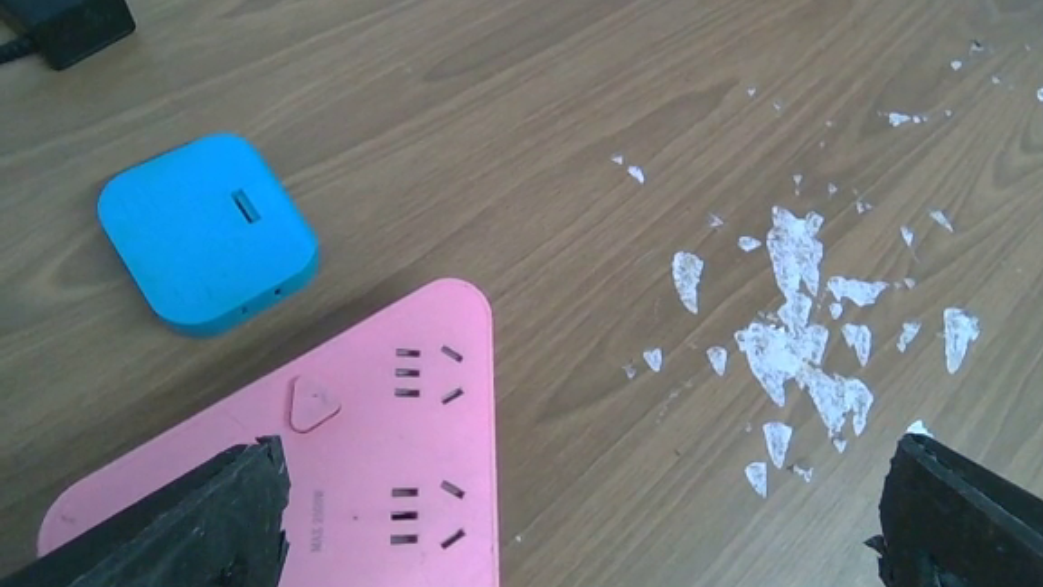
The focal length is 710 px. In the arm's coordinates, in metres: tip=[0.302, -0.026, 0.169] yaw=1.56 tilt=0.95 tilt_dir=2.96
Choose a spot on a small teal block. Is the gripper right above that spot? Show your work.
Small teal block: at (214, 242)
Where the gripper would land: (481, 551)
Offset right in the picture ≈ -0.095 m
Offset up in the picture ≈ 0.097 m
Picture right, in the arm's axes = (cos(yaw), sin(yaw)) = (cos(1.56), sin(1.56)) = (0.011, 1.000)
Picture up, in the arm's axes = (-sin(yaw), cos(yaw)) = (-1.000, 0.011)
Move = offset right × picture right + offset up × picture up = -0.095 × (0.011, 1.000) + 0.097 × (-1.000, 0.011) = (-0.098, -0.094) m
Target = tip + move = (0.302, -0.026) + (-0.098, -0.094) = (0.204, -0.120) m
Length of the move = √((-0.098)² + (-0.094)²) = 0.136 m
Lined up (within 0.02 m)? 0.136 ≥ 0.02, so no
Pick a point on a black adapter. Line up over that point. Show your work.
Black adapter: at (65, 11)
Where the gripper would land: (481, 551)
Offset right in the picture ≈ -0.162 m
Offset up in the picture ≈ 0.179 m
Picture right, in the arm's axes = (cos(yaw), sin(yaw)) = (cos(1.56), sin(1.56)) = (0.011, 1.000)
Picture up, in the arm's axes = (-sin(yaw), cos(yaw)) = (-1.000, 0.011)
Move = offset right × picture right + offset up × picture up = -0.162 × (0.011, 1.000) + 0.179 × (-1.000, 0.011) = (-0.181, -0.160) m
Target = tip + move = (0.302, -0.026) + (-0.181, -0.160) = (0.121, -0.186) m
Length of the move = √((-0.181)² + (-0.160)²) = 0.242 m
Lined up to begin with (within 0.02 m)? 0.242 ≥ 0.02, so no
